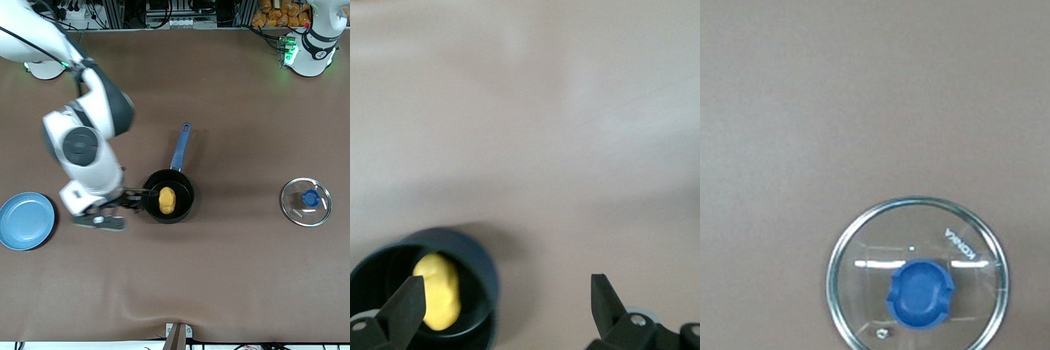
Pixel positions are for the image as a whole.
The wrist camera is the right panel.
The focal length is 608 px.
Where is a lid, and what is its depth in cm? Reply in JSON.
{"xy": [918, 286], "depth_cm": 53.5}
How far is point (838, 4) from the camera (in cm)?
55.6
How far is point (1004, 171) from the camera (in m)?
0.573
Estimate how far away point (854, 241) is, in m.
0.578
